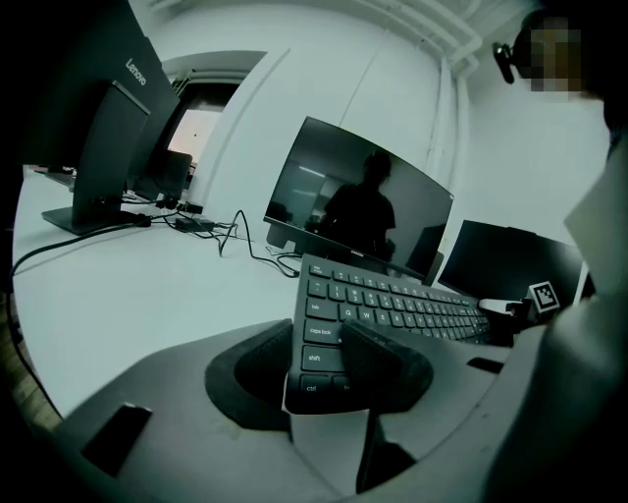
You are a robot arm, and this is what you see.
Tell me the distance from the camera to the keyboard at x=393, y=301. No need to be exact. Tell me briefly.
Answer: It's about 12 cm away.
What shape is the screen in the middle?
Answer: It is rectangular, though the lens makes its edges look curved.
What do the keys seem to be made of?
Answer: They seem to be made of dark plastic.
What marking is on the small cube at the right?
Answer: It has a black and white square pattern, like a printed marker code.
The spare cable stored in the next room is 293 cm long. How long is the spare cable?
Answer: 293 cm
